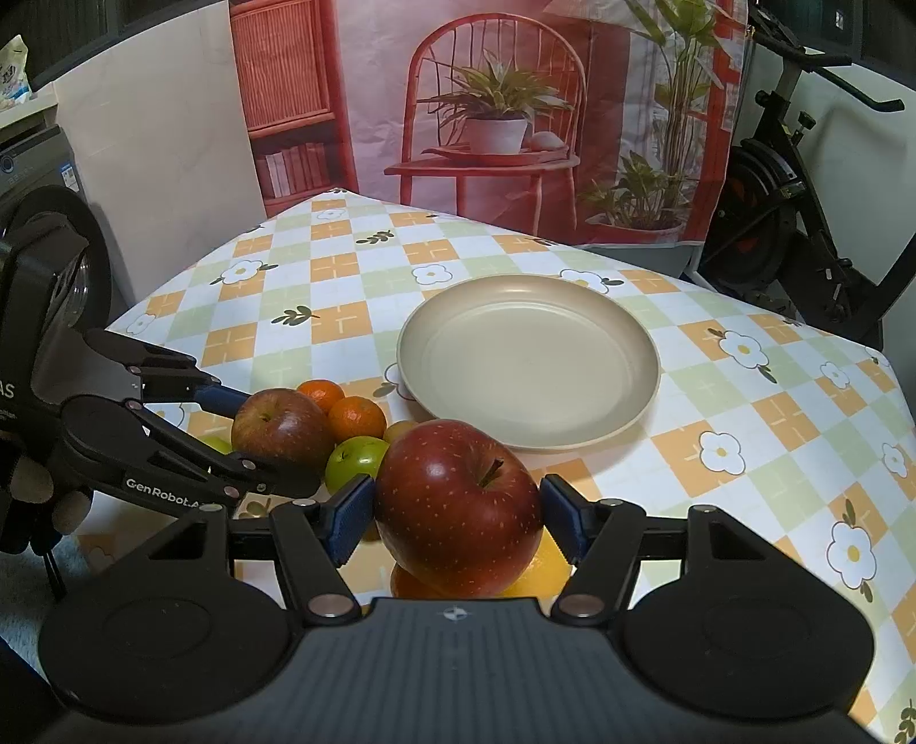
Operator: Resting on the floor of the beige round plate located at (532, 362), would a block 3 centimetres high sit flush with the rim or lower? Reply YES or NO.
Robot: NO
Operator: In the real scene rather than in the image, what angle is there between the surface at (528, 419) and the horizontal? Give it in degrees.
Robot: About 0°
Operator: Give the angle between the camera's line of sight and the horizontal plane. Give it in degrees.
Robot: About 43°
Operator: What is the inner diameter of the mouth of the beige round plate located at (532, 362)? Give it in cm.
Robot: About 18 centimetres
